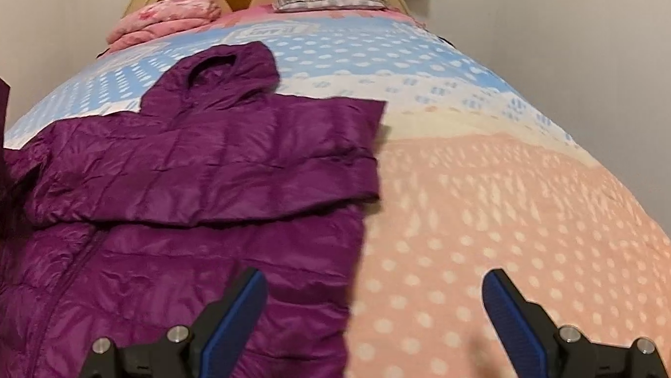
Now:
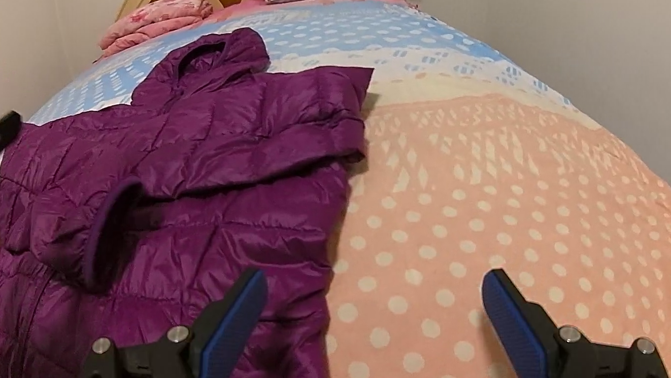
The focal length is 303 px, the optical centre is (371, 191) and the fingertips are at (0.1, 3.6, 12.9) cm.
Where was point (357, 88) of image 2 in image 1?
[371, 123]
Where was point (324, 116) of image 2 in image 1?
[340, 152]
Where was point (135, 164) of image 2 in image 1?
[148, 184]
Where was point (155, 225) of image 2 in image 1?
[173, 253]
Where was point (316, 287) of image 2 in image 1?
[338, 329]
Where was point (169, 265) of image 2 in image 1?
[192, 299]
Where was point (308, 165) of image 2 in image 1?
[326, 205]
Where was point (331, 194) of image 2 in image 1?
[349, 237]
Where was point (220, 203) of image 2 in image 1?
[240, 237]
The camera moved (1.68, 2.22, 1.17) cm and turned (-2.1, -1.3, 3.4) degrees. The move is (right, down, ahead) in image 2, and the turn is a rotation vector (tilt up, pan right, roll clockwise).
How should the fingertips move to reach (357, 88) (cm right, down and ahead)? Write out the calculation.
Match in image 1: (371, 123)
Lens distortion: too large to triangulate
Estimated depth ≈ 28.6 cm
Right of the camera ≈ -1.4 cm
Down from the camera ≈ -10.1 cm
From the fingertips = (right, down, depth) - fingertips = (-1.4, -10.1, 28.6) - (0.1, 3.6, 12.9) = (-1.5, -13.7, 15.7) cm
Between the fingers? no
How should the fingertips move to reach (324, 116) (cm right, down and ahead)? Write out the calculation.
Match in image 1: (340, 152)
Lens distortion: too large to triangulate
Estimated depth ≈ 25.5 cm
Right of the camera ≈ -4.1 cm
Down from the camera ≈ -6.5 cm
From the fingertips = (right, down, depth) - fingertips = (-4.1, -6.5, 25.5) - (0.1, 3.6, 12.9) = (-4.2, -10.1, 12.6) cm
Between the fingers? no
